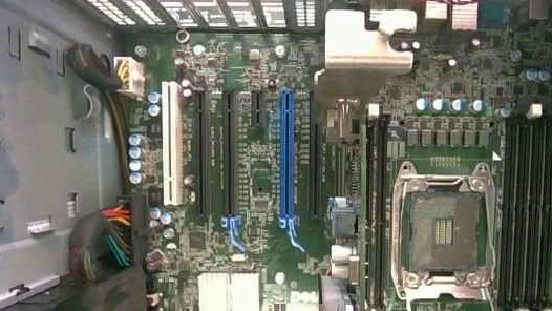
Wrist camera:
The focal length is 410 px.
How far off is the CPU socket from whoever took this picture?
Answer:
~30.6 centimetres
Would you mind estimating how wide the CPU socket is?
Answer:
~7.6 centimetres
